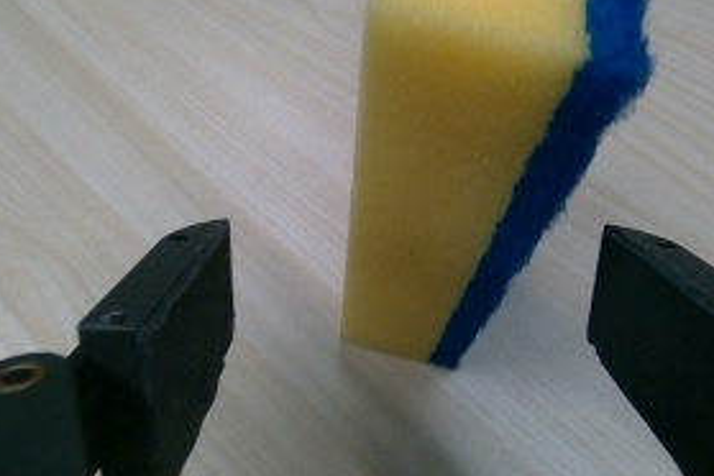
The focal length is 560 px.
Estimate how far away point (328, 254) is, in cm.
17.2
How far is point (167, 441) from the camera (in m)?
0.07
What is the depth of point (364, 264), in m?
0.12
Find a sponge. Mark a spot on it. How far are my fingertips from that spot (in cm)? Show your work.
Where the fingertips would meet: pixel (401, 247), depth ≈ 11.2 cm
Sponge: pixel (507, 65), depth ≈ 6.7 cm
Ahead = object depth - fingertip depth = 6.7 - 11.2 = -4.5 cm
Right of the fingertips ≈ 0.9 cm
Down from the fingertips ≈ -2.4 cm
Distance = √(ahead² + right² + down²) = √((-4.5)² + 0.9² + (-2.4)²) = 5.2 cm
